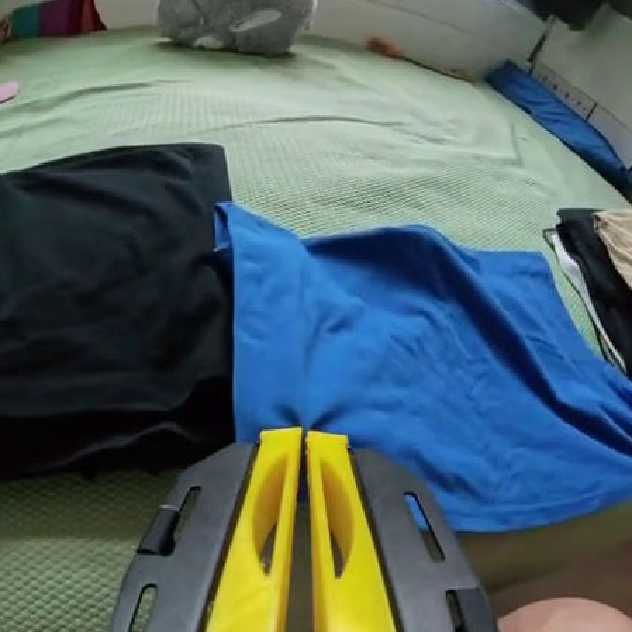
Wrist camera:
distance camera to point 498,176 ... 92.4 centimeters.
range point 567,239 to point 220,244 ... 66.4 centimeters.
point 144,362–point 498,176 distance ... 92.6 centimeters.
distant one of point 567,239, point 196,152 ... Point 567,239.
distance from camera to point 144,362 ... 32.6 centimeters.
